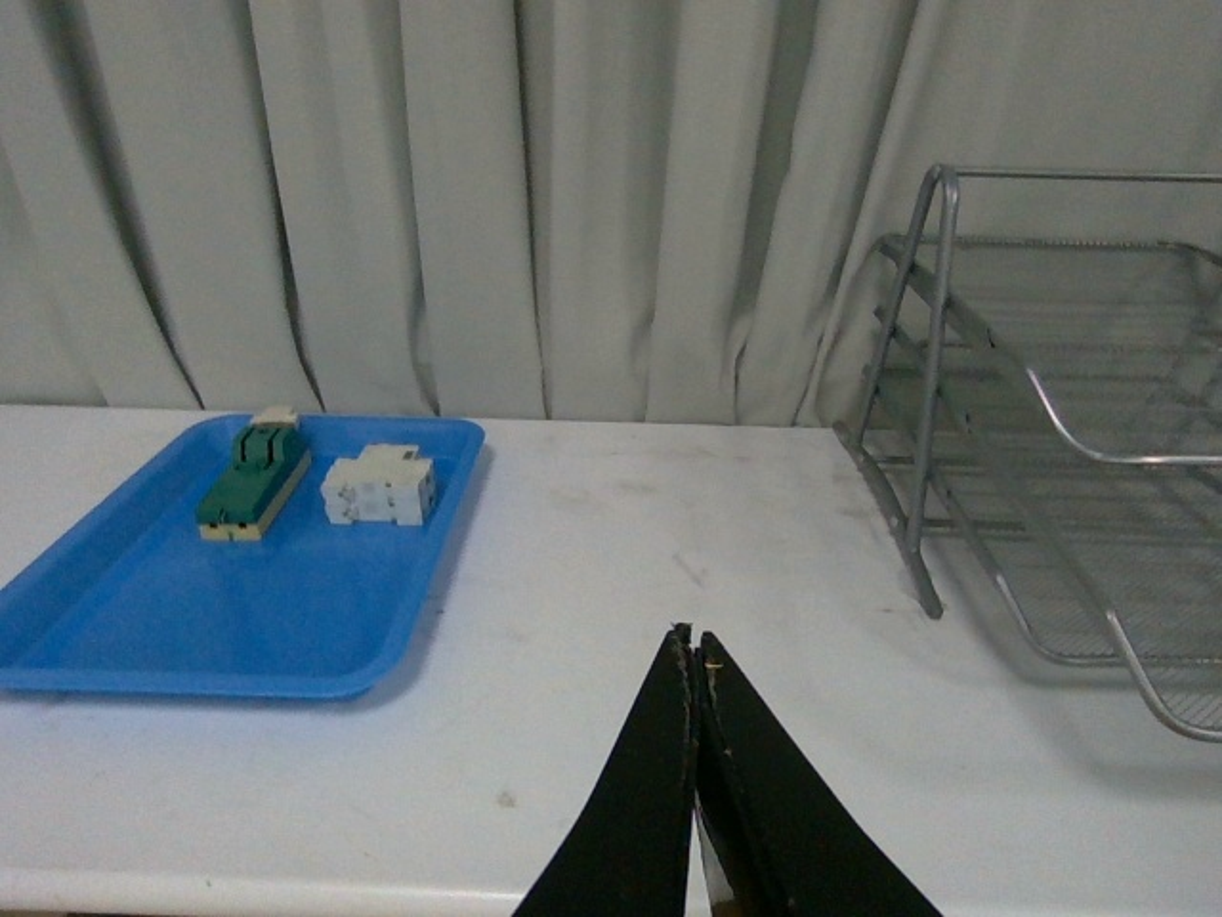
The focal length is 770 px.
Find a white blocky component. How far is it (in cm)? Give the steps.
Position in the image: (388, 486)
Edge pixels: (321, 485), (434, 485)
Apparent size = 434 - 321 = 113 px
True size: about 8.4 cm
Depth = focal length * true size / apparent size = 770 * 8.4 / 113 = 57.2 cm
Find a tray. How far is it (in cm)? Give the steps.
Position in the image: (134, 606)
Edge pixels: (45, 552), (438, 560)
Apparent size = sqrt((438 - 45)^2 + (560 - 552)^2) = 393 px
True size: about 26.8 cm
Depth = focal length * true size / apparent size = 770 * 26.8 / 393 = 52.5 cm
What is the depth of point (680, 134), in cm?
59.2
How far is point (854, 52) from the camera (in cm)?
55.8
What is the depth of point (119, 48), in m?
0.579
